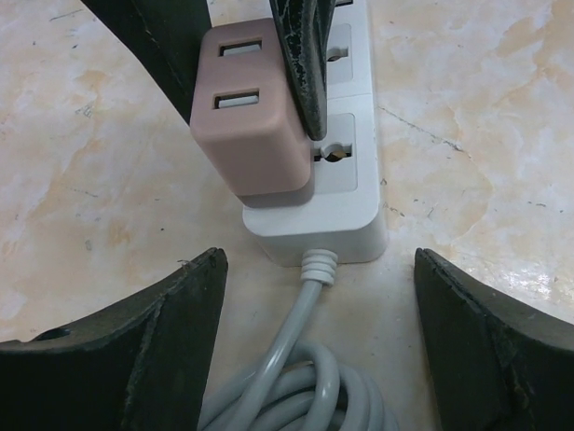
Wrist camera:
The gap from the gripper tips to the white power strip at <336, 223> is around 1 inch.
